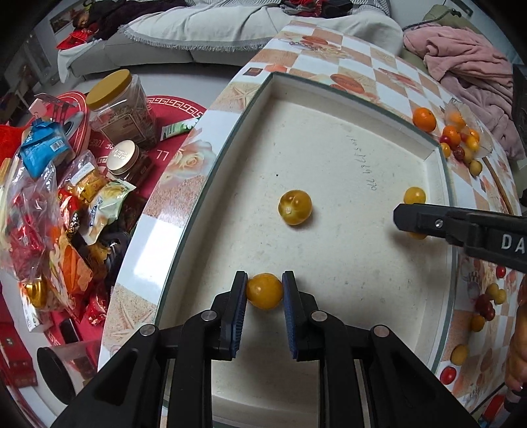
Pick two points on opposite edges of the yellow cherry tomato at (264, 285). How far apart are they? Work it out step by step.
Actual size ≈ 2.3 cm
Edge pixels: (264, 272), (264, 310)
Apparent size = 310 - 272 = 38 px
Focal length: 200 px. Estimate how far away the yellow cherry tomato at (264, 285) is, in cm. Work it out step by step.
Distance from the camera = focal length · actual size / apparent size = 200 · 2.3 / 38 = 12.1 cm
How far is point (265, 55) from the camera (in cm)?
23.1
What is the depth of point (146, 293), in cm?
12.9
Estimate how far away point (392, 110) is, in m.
0.21
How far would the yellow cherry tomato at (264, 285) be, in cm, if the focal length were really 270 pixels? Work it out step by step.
Distance from the camera = focal length · actual size / apparent size = 270 · 2.3 / 38 = 16.3 cm
